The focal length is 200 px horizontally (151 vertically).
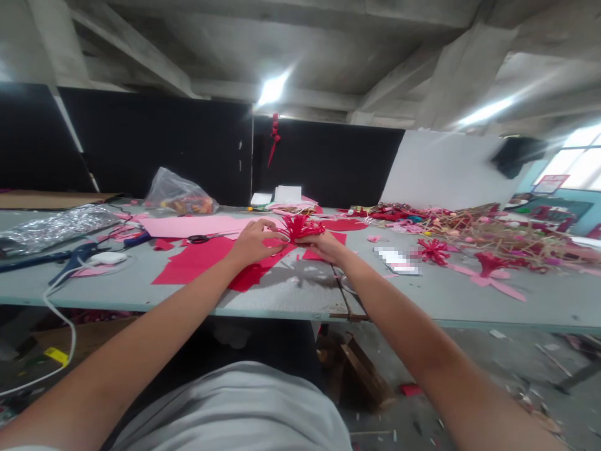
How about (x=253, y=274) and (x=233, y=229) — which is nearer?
(x=253, y=274)

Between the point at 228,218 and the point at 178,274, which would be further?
the point at 228,218

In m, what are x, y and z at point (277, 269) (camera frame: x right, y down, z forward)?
(-0.057, 0.144, 0.475)

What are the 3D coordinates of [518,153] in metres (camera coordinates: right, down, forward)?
(1.183, -0.519, 1.125)

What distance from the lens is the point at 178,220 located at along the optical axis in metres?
0.709

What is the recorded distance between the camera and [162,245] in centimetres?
51.8

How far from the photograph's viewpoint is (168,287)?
375mm

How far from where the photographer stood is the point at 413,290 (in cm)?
45.6

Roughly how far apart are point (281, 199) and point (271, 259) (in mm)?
670

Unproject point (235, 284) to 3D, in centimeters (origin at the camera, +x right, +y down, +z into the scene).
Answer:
(-13.7, 16.5, 40.3)

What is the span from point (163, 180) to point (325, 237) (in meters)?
0.738

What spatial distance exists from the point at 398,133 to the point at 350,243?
87.5cm

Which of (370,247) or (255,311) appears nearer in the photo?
(255,311)

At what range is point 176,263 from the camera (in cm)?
46.5

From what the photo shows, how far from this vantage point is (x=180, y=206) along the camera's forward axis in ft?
2.660

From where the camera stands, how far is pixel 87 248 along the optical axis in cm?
45.7

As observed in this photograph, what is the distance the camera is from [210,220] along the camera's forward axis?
2.539 ft

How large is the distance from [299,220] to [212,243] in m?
0.313

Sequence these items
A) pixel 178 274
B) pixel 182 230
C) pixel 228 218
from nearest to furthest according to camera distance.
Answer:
pixel 178 274 < pixel 182 230 < pixel 228 218

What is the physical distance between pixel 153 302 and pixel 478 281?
74.7cm

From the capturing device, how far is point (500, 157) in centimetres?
117.3

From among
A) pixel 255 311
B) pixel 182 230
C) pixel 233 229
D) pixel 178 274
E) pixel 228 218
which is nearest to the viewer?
pixel 255 311

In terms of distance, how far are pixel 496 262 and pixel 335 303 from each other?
0.491m
